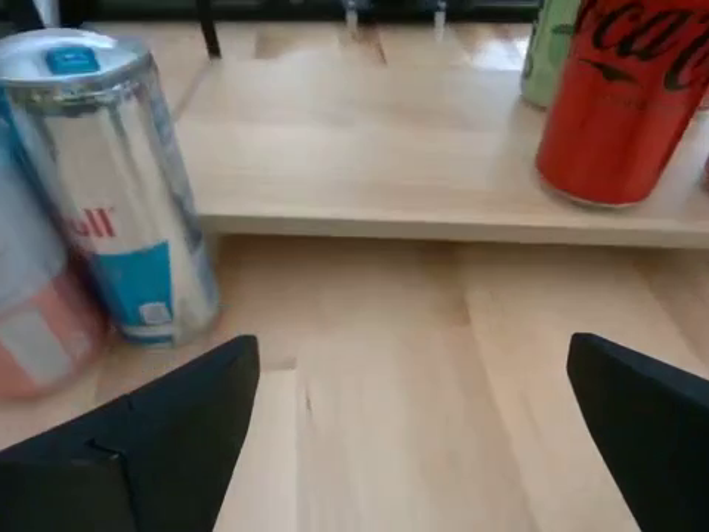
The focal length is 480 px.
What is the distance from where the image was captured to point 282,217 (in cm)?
24.6

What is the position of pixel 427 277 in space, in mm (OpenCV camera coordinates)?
(42, 6, 275)

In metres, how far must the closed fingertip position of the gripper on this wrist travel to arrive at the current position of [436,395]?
0.121

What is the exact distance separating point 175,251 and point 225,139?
117 millimetres

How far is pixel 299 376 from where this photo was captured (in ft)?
0.745

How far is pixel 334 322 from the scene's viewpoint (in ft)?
0.821

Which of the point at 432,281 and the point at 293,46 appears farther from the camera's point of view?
the point at 293,46

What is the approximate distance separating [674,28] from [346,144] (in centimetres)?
17.4

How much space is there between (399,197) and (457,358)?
0.090 meters

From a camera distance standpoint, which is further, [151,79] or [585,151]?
[585,151]

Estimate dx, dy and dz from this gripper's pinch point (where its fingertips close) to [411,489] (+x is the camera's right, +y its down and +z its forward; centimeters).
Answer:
(0.8, 7.0, 8.1)

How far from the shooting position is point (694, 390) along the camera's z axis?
72mm

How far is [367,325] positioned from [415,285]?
0.040 m

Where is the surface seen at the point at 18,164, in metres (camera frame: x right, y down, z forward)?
(-0.117, -0.035, 0.172)

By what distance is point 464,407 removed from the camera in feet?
0.709

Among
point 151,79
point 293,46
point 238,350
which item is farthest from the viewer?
point 293,46

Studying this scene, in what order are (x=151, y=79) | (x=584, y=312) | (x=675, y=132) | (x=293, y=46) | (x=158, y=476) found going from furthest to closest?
(x=293, y=46), (x=584, y=312), (x=675, y=132), (x=151, y=79), (x=158, y=476)

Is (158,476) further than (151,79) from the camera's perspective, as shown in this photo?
No

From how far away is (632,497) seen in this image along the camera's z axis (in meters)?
0.083

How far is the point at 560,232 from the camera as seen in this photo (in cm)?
24.6

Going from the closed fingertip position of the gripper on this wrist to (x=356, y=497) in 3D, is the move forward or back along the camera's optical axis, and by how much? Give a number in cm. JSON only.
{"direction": "forward", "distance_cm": 7.9}

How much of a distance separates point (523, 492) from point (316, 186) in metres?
0.178

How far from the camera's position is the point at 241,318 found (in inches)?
9.92

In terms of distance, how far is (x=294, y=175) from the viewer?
0.272 meters

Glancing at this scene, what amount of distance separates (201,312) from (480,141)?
0.643 feet

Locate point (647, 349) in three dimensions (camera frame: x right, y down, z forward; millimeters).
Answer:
(152, 43, 240)

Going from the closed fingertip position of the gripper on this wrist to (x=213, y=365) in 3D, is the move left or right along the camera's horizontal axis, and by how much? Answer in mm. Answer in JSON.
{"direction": "left", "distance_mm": 41}
